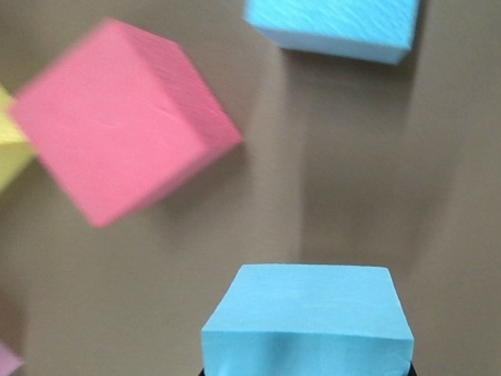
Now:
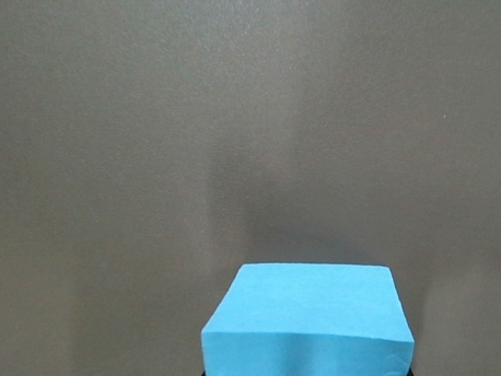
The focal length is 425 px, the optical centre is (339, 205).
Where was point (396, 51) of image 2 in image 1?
out of view
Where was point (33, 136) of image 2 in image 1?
out of view
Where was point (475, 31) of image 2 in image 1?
out of view
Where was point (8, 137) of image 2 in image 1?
out of view
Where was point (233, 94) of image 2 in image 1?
out of view
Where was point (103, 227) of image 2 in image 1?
out of view
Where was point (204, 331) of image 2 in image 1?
moved
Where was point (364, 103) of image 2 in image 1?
out of view
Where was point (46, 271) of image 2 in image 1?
out of view
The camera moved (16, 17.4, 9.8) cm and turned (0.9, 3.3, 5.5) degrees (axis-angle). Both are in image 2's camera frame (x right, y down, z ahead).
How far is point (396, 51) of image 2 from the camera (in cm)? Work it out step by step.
In image 1: out of view, so can't triangulate
Depth ≈ 15.9 cm
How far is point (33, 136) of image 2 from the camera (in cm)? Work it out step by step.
In image 1: out of view, so can't triangulate
Depth ≈ 16.1 cm
